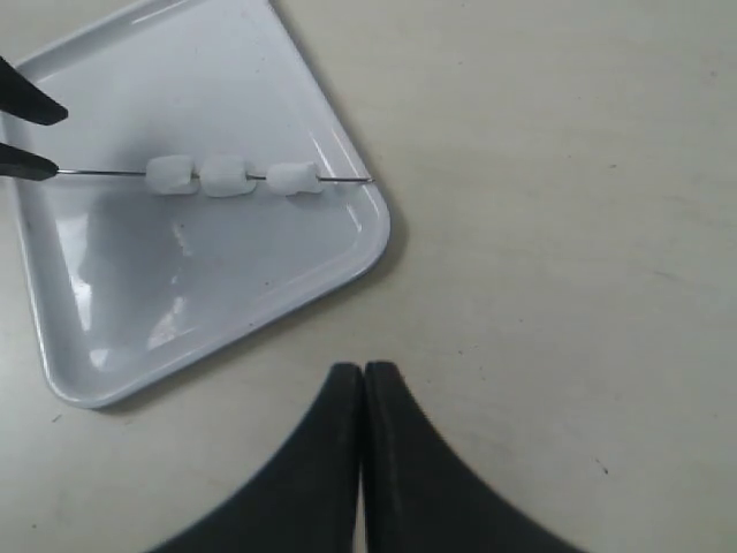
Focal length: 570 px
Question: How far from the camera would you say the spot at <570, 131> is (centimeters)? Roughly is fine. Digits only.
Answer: 31

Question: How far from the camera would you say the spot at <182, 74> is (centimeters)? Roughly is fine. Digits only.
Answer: 37

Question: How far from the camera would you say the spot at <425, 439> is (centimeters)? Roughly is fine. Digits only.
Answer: 9

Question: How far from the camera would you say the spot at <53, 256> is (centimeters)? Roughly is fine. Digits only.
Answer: 33

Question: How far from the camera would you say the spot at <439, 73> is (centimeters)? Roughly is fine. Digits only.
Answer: 34

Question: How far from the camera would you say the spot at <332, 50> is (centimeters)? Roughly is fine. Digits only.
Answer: 36

